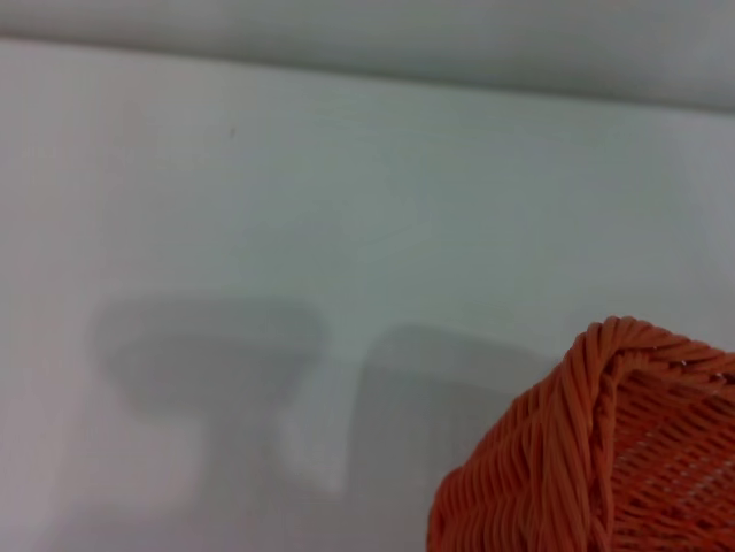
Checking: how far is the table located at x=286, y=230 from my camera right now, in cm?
35.7cm
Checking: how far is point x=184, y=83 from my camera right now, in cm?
38.0cm
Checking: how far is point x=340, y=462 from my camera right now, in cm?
31.3cm
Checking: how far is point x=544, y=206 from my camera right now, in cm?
40.9cm
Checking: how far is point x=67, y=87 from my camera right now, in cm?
36.1cm
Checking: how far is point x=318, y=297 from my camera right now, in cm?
34.5cm
